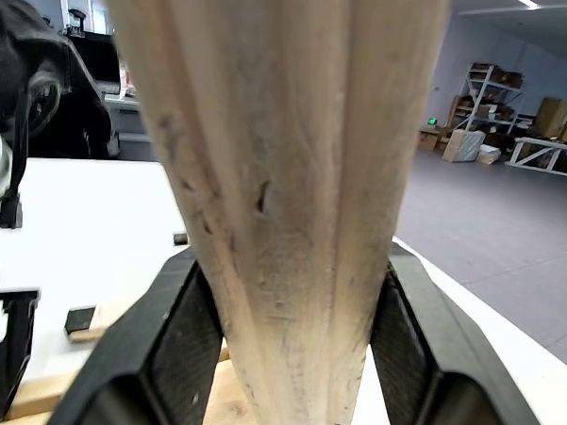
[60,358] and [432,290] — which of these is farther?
[60,358]

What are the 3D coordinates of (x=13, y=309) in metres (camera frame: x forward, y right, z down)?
(0.216, -0.207, 0.075)

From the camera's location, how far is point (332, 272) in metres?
0.061

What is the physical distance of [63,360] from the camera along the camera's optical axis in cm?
25.6

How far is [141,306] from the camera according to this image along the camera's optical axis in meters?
0.060

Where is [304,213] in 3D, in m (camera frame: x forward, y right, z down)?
(0.054, 0.004, 0.000)

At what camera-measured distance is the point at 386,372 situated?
69 mm

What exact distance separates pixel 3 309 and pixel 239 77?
0.289 meters

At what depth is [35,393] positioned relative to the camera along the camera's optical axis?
0.214 m

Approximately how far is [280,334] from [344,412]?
50 millimetres

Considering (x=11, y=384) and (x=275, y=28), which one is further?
(x=11, y=384)

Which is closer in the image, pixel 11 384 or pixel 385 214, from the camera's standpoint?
pixel 385 214

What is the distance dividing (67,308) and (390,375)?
1.200ft

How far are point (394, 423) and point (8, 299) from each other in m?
0.283

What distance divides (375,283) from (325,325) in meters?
0.016

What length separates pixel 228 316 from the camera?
7.2 centimetres

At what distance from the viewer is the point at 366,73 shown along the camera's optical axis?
0.044 meters

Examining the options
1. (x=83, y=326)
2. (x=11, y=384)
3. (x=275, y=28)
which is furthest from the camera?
(x=83, y=326)

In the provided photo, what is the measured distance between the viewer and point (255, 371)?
0.083 m

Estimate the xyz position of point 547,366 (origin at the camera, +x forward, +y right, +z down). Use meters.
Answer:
(0.308, 0.297, 0.173)

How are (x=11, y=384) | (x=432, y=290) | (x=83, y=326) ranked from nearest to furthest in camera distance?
(x=432, y=290) → (x=11, y=384) → (x=83, y=326)

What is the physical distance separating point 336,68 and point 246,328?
6.1cm

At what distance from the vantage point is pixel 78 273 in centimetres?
36.4
